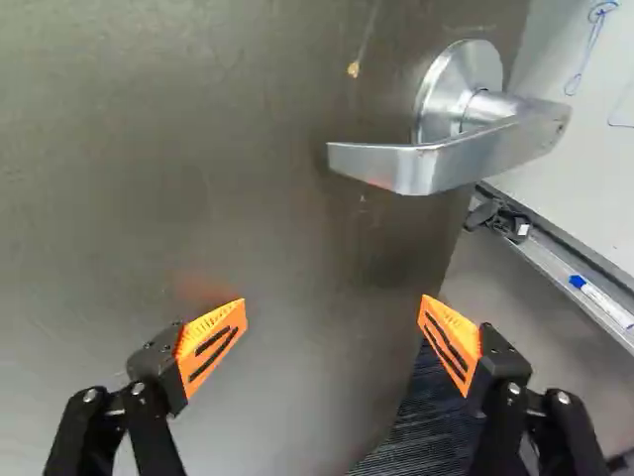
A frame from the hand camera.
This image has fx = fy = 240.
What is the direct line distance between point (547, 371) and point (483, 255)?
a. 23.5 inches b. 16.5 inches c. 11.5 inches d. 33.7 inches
b. 16.5 inches
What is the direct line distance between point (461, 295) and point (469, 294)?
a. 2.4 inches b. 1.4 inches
a. 2.4 inches
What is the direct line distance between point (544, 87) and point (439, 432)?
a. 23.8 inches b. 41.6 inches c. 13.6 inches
b. 41.6 inches
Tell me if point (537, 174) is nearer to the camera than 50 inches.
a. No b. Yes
b. Yes
